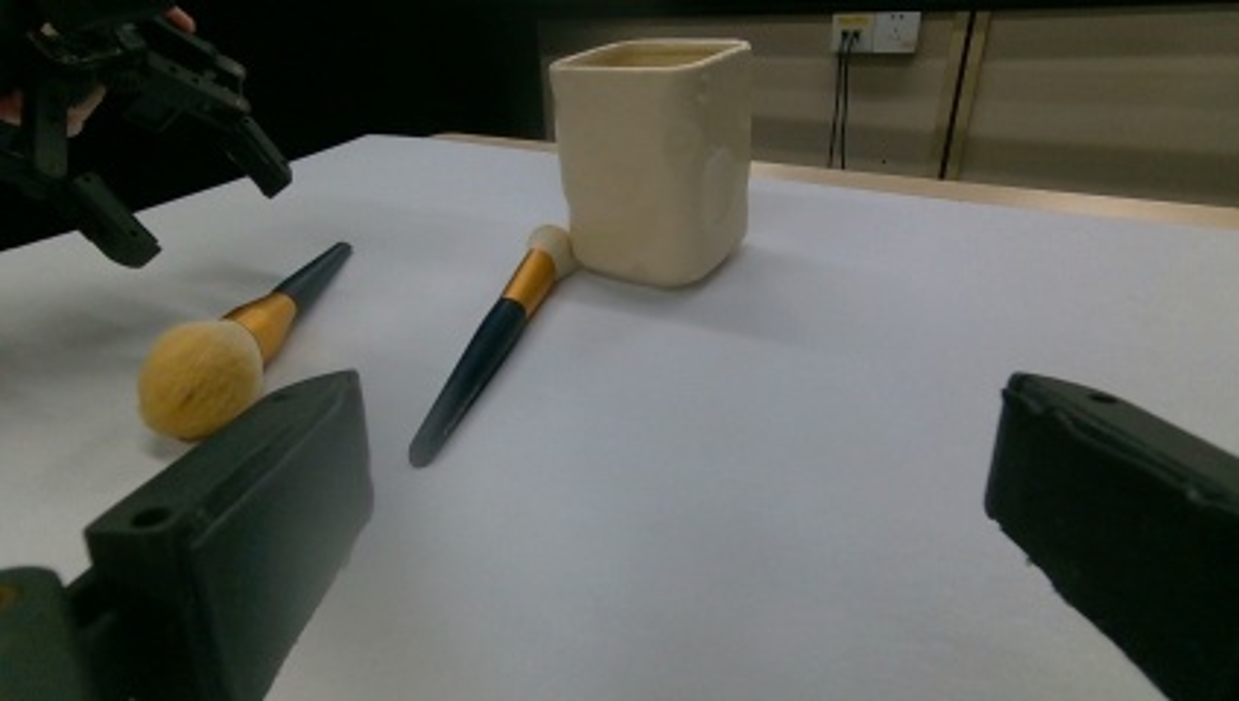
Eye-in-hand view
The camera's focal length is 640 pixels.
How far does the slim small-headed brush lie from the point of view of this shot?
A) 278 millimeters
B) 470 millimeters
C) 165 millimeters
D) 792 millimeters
A)
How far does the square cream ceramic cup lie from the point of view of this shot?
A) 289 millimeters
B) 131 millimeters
A)
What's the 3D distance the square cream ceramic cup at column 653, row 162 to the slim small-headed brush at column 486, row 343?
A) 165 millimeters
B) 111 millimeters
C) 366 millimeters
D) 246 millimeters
B)
